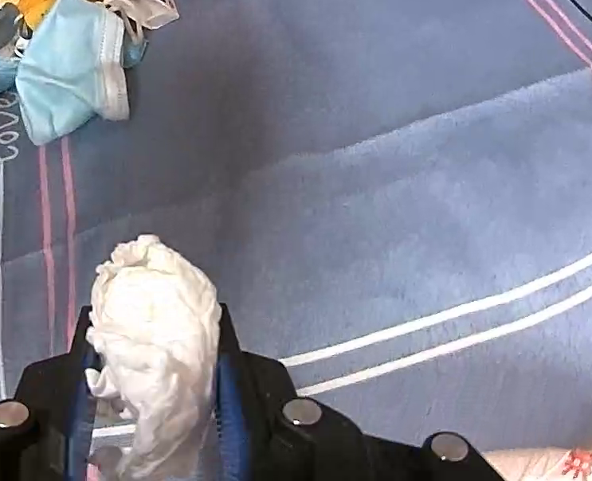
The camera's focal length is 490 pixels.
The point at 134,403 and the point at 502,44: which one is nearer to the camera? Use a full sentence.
Checking the point at 134,403 against the point at 502,44, the one with less depth is the point at 134,403.
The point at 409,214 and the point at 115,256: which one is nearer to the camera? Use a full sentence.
Checking the point at 409,214 against the point at 115,256, the one with less depth is the point at 115,256.
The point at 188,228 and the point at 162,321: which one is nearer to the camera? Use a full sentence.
Checking the point at 188,228 against the point at 162,321, the one with less depth is the point at 162,321.
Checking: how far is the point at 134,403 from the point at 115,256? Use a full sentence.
The distance separating the point at 134,403 and the point at 115,256 is roughly 1.4 inches.
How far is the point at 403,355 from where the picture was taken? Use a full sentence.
Relative to the camera, the point at 403,355 sits at a depth of 7.7 inches.
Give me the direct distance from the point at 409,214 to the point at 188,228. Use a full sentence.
The direct distance between the point at 409,214 and the point at 188,228 works out to 4.0 inches.
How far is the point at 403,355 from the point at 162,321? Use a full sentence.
The distance from the point at 403,355 to the point at 162,321 is 4.8 inches.
